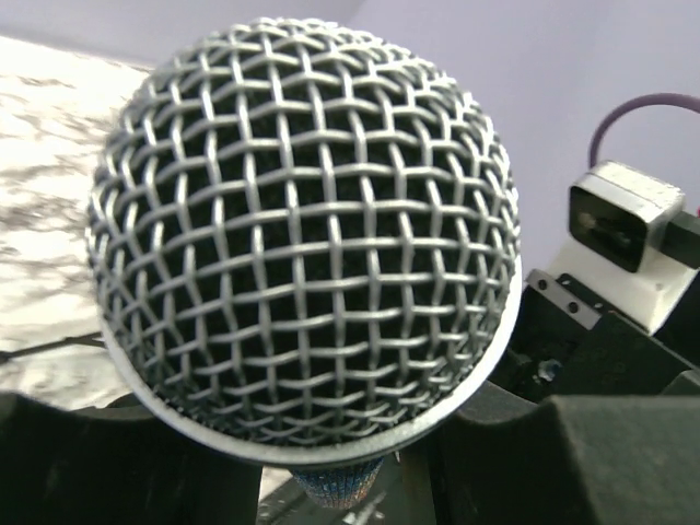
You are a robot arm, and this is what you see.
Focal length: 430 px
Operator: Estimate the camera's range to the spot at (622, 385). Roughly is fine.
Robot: 20 cm
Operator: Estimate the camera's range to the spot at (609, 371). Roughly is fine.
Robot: 20 cm
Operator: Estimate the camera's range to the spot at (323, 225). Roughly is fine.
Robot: 6 cm
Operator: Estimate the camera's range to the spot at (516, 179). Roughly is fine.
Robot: 82 cm
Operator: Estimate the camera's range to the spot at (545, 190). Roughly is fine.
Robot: 80 cm
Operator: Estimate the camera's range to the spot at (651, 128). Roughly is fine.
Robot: 68 cm
